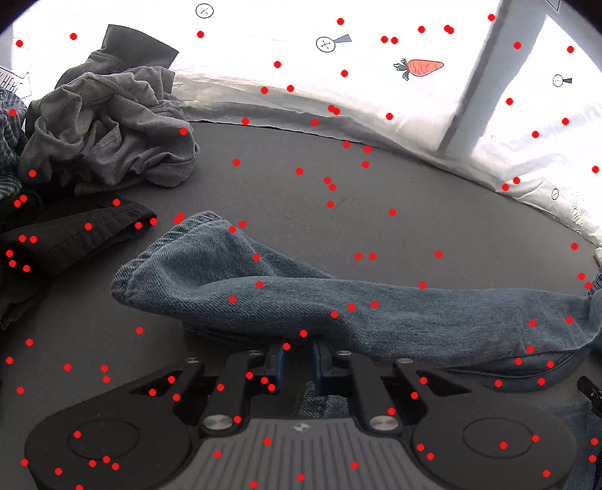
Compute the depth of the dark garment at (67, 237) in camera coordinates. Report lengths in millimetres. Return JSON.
{"estimate_mm": 164}
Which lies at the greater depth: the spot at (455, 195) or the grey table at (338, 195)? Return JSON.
{"estimate": "spot at (455, 195)"}
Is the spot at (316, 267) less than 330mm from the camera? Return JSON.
{"estimate": true}
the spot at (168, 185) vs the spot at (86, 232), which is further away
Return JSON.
{"estimate": "spot at (168, 185)"}
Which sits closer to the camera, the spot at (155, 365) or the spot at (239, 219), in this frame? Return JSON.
{"estimate": "spot at (155, 365)"}
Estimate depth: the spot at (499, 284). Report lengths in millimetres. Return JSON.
{"estimate_mm": 273}
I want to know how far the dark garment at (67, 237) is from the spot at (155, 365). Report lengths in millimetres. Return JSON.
{"estimate_mm": 125}
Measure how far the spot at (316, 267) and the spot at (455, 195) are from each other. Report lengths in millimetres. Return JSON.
{"estimate_mm": 275}
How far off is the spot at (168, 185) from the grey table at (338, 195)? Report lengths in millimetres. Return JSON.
{"estimate_mm": 187}
